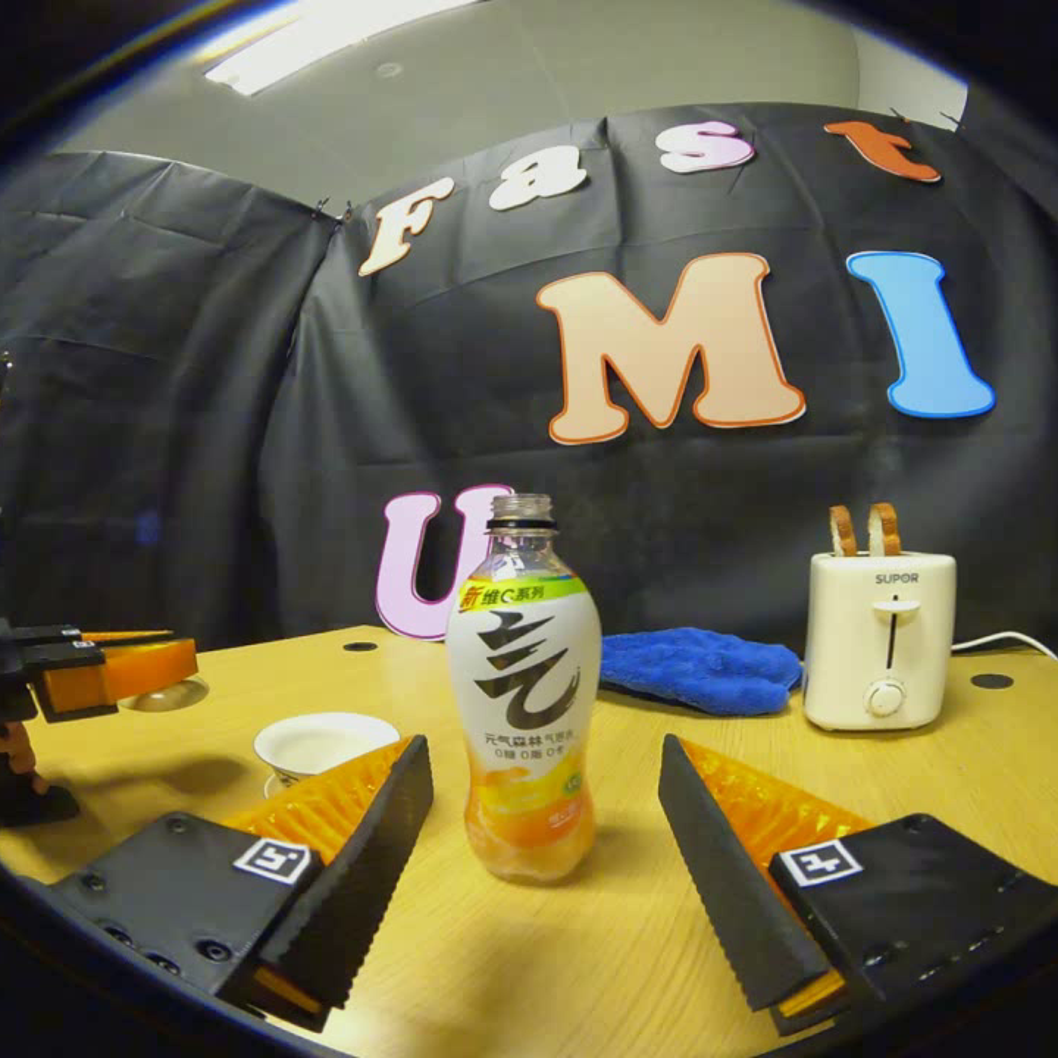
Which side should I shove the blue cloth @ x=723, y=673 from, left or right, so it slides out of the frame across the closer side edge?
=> Left
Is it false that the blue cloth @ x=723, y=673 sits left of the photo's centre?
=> Yes
